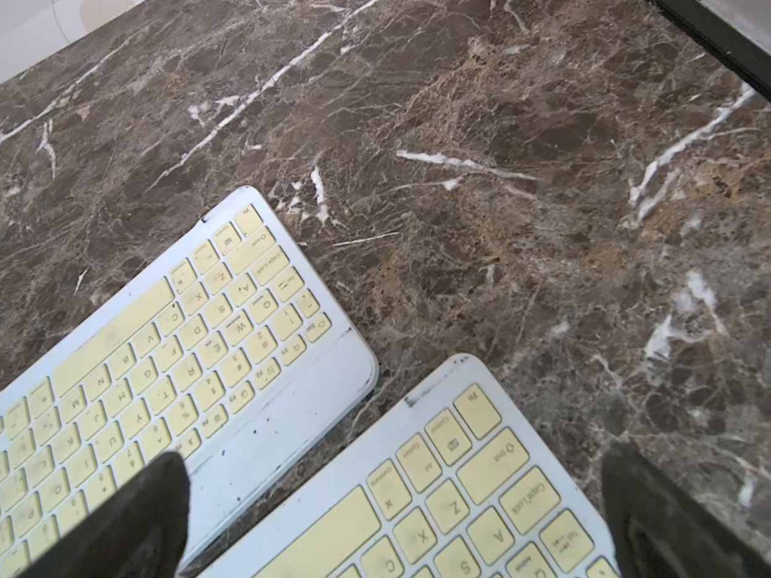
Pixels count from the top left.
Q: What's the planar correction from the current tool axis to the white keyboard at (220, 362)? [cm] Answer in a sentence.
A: Go 9.5 centimetres to the left and 7.2 centimetres down.
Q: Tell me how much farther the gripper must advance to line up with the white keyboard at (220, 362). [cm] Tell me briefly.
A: Around 10.8 centimetres to go.
